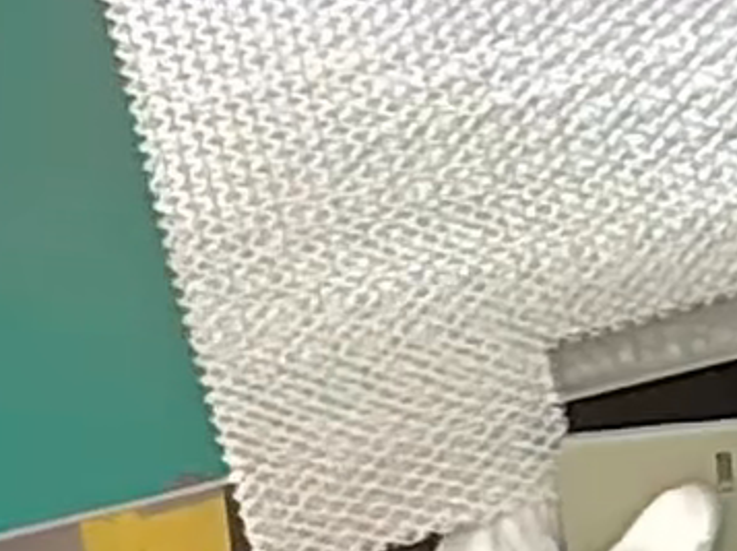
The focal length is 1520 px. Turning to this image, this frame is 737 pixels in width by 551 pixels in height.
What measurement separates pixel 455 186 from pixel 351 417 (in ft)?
0.214

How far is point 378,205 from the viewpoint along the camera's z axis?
39.4cm

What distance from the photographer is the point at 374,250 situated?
0.394 meters

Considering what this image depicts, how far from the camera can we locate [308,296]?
0.392 meters

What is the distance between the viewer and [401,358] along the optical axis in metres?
0.392

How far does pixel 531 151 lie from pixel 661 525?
10.1cm

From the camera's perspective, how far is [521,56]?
395 millimetres

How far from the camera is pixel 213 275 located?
1.277ft

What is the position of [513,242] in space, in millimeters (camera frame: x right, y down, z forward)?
(37, -9, 393)

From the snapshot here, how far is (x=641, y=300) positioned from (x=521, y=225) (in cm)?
3.6

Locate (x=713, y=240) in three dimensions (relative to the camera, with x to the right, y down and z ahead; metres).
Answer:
(0.088, -0.009, 0.385)

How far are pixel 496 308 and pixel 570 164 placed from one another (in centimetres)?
4.2

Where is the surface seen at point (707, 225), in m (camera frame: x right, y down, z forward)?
(0.087, -0.013, 0.386)

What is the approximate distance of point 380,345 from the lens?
39.2 centimetres

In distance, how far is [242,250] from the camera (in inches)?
15.40

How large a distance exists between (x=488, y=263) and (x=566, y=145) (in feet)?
0.120

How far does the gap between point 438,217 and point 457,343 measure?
3.3cm

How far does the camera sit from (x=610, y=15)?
15.48 inches
